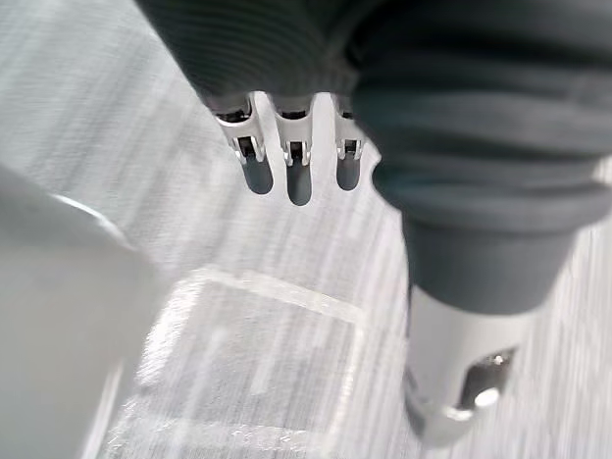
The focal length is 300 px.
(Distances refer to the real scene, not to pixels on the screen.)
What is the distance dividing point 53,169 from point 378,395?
747mm

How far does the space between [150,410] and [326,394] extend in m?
0.329

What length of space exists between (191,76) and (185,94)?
520 millimetres

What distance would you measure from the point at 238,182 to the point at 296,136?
422 millimetres

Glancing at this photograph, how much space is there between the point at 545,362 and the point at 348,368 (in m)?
0.936

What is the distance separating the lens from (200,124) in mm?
530

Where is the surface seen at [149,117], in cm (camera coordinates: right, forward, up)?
(-25.4, 49.3, 18.2)

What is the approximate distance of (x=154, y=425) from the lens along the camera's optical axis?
0.452 m

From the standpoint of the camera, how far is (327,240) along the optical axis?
2.090 ft

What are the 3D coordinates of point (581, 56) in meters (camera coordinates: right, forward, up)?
(0.037, 0.039, 0.023)

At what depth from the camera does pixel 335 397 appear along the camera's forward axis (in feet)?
2.028

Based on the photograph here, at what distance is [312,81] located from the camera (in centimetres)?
6.5

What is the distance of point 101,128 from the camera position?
460 millimetres

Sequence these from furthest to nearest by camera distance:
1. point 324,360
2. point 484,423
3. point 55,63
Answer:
point 484,423, point 324,360, point 55,63

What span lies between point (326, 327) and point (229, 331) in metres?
0.207

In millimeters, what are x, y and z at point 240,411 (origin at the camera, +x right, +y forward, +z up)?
(-116, 519, -325)

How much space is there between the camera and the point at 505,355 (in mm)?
61

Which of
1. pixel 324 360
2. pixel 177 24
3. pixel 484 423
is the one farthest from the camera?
pixel 484 423

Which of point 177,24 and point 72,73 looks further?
point 72,73

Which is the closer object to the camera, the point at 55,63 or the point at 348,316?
the point at 55,63

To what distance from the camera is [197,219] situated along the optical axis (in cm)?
51.1

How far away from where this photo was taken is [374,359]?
0.675 meters
